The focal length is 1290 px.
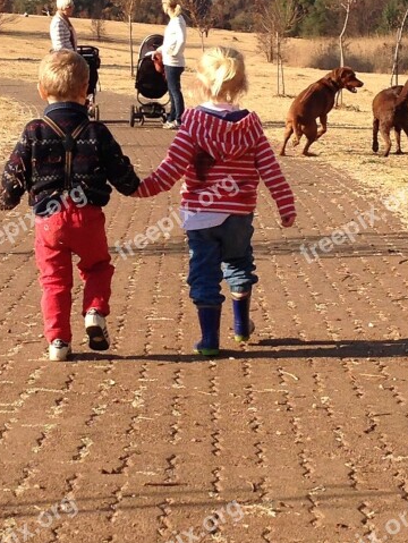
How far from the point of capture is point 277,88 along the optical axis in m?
35.9

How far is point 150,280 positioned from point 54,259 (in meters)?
2.42

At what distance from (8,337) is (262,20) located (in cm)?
3937

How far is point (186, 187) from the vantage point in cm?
678

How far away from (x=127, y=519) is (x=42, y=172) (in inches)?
95.8

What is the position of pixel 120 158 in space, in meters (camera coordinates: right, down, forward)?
(-0.42, -0.57, 6.53)

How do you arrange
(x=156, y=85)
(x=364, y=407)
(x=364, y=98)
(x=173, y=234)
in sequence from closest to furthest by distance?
(x=364, y=407) → (x=173, y=234) → (x=156, y=85) → (x=364, y=98)

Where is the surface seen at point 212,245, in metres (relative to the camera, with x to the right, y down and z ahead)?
(0.04, -0.14, 6.76)

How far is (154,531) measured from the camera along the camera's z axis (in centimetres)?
443

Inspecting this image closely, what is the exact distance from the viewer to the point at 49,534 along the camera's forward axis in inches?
173

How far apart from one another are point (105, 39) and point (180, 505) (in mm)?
62342

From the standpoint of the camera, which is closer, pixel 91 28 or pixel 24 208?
pixel 24 208

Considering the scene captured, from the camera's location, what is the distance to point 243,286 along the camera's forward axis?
6.94 metres

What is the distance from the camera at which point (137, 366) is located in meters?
6.69

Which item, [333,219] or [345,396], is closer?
[345,396]

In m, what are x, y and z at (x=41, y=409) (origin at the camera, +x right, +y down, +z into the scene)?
(-0.74, 0.63, 5.91)

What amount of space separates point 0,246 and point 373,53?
45995 millimetres

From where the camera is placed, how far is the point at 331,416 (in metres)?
5.84

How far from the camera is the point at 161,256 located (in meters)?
9.95

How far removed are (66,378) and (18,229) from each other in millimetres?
4795

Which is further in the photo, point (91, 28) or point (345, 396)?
point (91, 28)

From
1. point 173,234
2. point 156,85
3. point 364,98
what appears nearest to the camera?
point 173,234

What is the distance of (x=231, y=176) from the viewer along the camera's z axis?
6.69 metres
